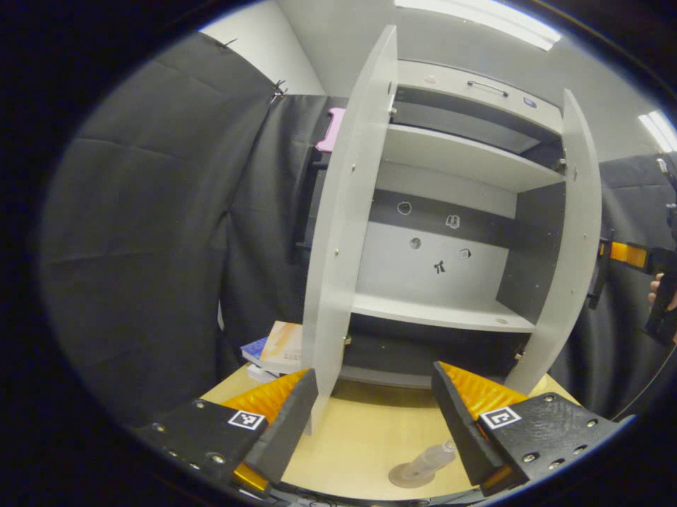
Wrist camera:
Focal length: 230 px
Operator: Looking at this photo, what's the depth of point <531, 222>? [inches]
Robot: approx. 19.8 in
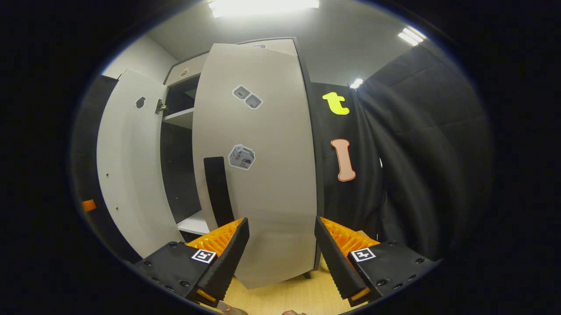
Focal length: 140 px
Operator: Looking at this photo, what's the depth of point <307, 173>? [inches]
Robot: approx. 11.4 in
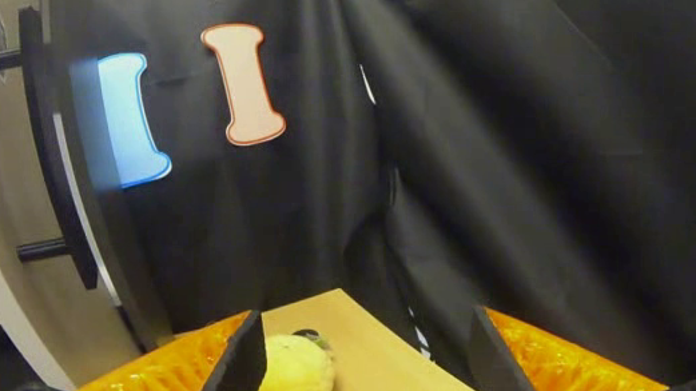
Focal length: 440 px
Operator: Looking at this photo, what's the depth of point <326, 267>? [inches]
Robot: approx. 44.3 in
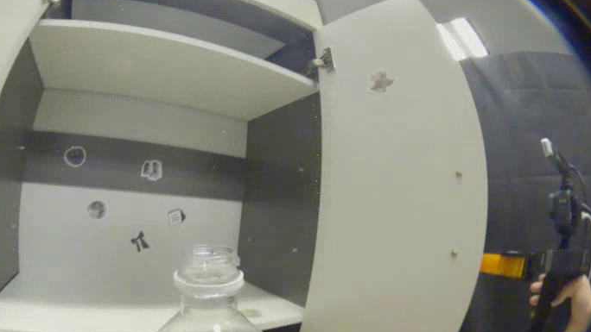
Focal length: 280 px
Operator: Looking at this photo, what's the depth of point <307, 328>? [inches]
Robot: approx. 15.5 in
